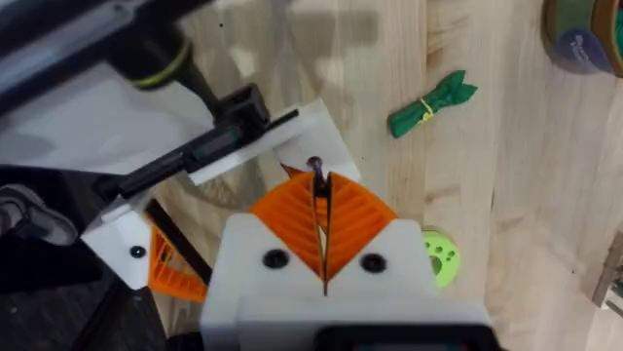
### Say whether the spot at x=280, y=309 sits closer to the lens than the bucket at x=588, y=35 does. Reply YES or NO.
YES

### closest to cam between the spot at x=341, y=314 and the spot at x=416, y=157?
the spot at x=341, y=314

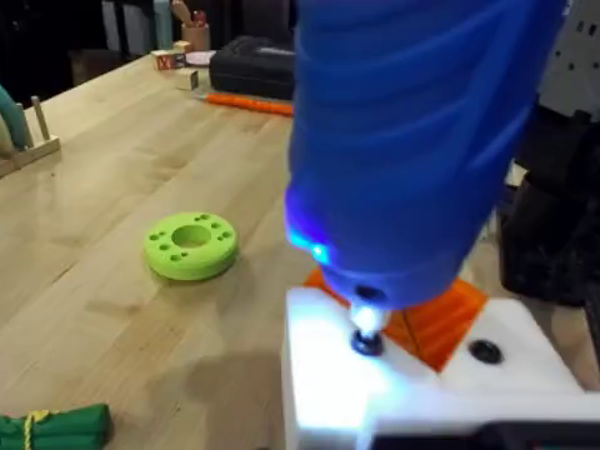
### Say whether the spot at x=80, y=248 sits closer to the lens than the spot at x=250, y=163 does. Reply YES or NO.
YES

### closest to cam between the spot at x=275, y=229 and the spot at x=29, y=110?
the spot at x=275, y=229

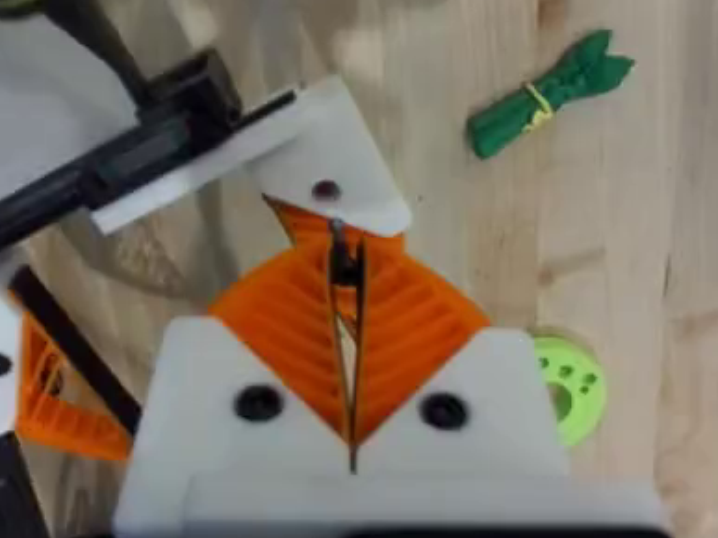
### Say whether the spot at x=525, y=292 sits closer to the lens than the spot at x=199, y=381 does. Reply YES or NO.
NO

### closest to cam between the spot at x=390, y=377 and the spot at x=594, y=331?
the spot at x=390, y=377

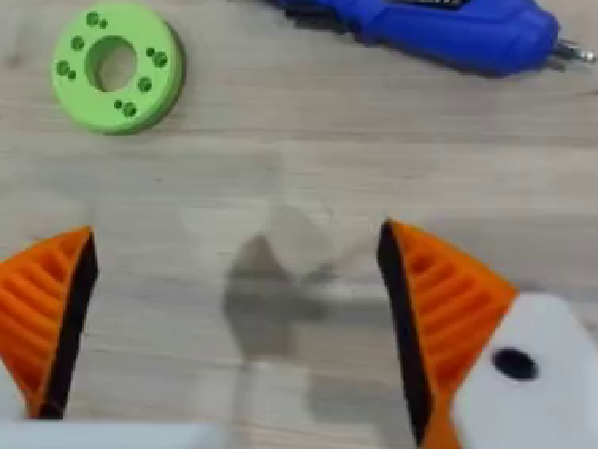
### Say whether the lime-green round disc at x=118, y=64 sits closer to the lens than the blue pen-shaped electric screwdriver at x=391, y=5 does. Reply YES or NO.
NO

